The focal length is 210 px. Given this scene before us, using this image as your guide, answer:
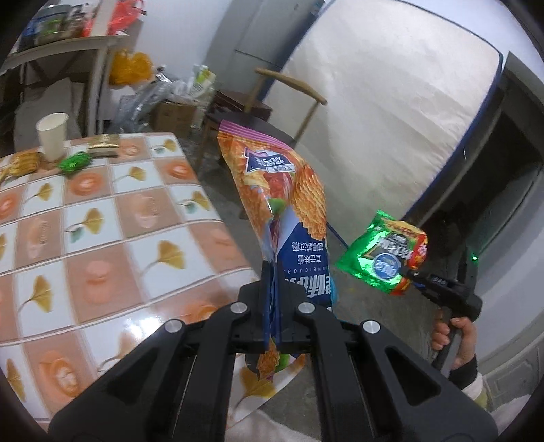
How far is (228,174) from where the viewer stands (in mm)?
1330

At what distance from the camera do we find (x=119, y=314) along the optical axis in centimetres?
16.1

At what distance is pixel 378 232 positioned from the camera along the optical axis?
0.400 metres

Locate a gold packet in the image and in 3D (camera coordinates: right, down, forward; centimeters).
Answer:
(104,145), at (-33.8, -14.3, 29.6)

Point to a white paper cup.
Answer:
(53, 136)

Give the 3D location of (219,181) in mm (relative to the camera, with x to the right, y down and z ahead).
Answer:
(-328, -214, 1238)

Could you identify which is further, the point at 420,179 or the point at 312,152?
the point at 312,152

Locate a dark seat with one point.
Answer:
[272, 112]

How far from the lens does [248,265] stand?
320mm

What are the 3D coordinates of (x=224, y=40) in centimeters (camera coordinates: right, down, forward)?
(-43.3, -157.2, 132.5)

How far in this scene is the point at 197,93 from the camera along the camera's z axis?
1450 millimetres

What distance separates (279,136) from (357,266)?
821 mm

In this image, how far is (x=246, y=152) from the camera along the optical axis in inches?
5.16

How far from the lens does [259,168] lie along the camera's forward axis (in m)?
0.127

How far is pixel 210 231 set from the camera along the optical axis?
1.029 feet

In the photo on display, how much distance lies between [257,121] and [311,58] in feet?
2.831

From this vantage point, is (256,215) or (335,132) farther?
(335,132)

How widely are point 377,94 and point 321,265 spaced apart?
1.356m

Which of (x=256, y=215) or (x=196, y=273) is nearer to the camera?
(x=256, y=215)

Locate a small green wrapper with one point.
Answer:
[75, 163]

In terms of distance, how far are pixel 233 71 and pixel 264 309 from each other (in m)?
1.832
